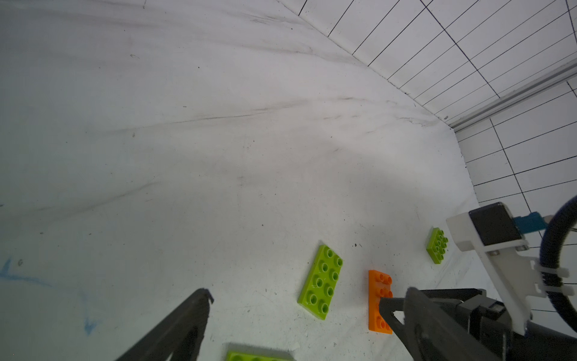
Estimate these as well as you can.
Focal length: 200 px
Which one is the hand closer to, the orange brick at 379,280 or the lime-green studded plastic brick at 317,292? the lime-green studded plastic brick
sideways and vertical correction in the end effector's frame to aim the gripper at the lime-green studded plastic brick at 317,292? 2.1 cm right; 10.3 cm down
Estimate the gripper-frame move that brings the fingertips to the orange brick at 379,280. 10.7 cm right; 13.9 cm down; 11.9 cm forward
